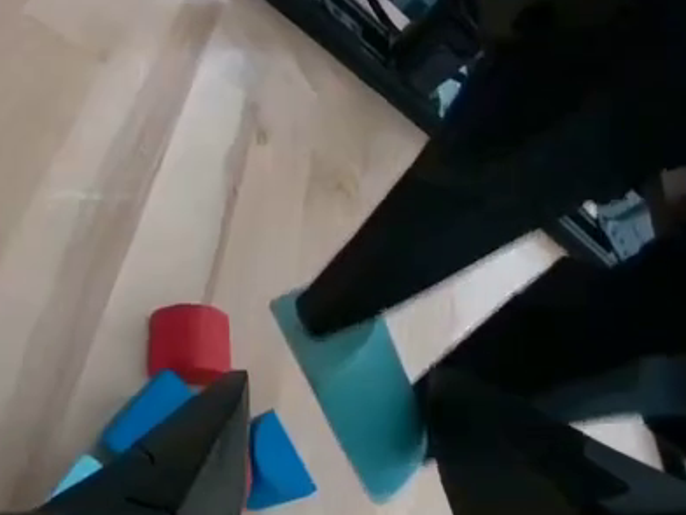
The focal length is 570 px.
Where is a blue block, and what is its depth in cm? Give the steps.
Location: (280, 477)
Edge pixels: (281, 426), (281, 503)
Span in pixels = 503 - 426 = 77 px
Physical span ≈ 3.0 cm
Distance from the camera = focal length · physical span / span in pixels = 570 · 3.0 / 77 = 22.2 cm
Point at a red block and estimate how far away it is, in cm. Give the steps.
Location: (191, 344)
Edge pixels: (149, 345), (230, 345)
Span in pixels = 230 - 149 = 81 px
Physical span ≈ 3.4 cm
Distance from the camera = focal length · physical span / span in pixels = 570 · 3.4 / 81 = 23.9 cm
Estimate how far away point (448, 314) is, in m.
0.42
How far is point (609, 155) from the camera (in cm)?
8.9
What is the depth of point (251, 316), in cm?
29.4
